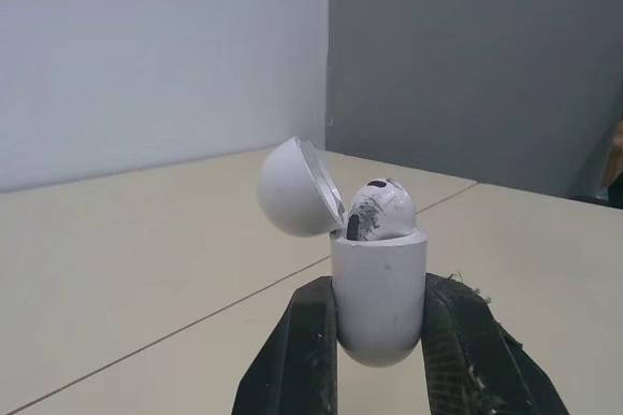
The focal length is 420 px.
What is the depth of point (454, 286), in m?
0.083
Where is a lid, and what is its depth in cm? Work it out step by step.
Position in the image: (299, 198)
Opposite edges: (274, 151), (318, 235)
Size in pixels = √((318 - 274)² + (235 - 151)²) = 95 px
Physical size ≈ 1.9 cm
Distance = focal length × physical size / size in pixels = 420 × 1.9 / 95 = 8.4 cm
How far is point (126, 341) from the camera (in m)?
0.249
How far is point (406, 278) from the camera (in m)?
0.080
